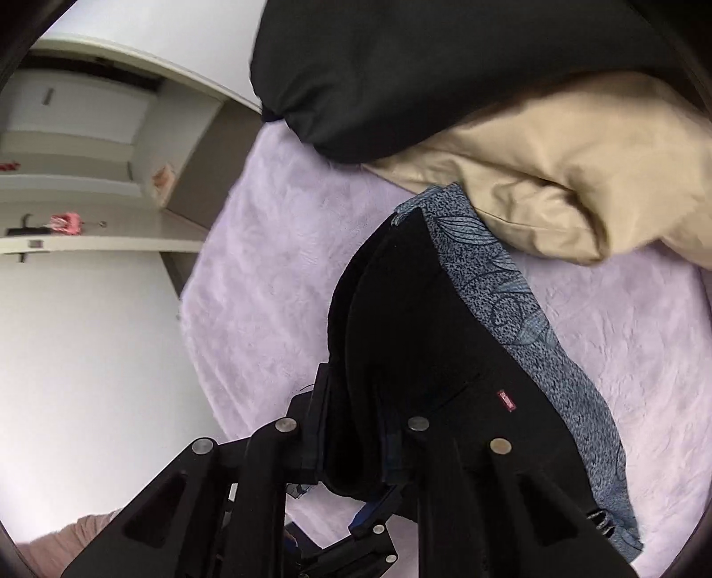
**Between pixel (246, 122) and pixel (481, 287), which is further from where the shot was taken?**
Pixel (246, 122).

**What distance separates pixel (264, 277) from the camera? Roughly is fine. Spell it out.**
Twenty-eight centimetres.

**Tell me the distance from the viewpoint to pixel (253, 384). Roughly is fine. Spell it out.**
Twenty-nine centimetres.

